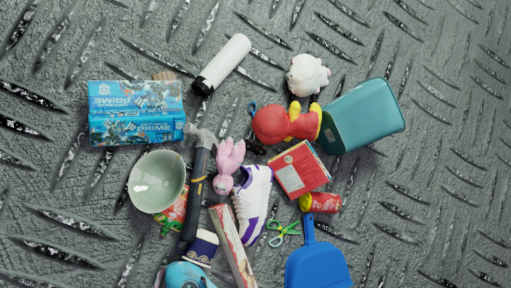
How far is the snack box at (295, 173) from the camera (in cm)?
112.6
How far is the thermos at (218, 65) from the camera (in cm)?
107.5
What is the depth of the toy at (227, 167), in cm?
105.0
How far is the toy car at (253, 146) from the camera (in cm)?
112.0
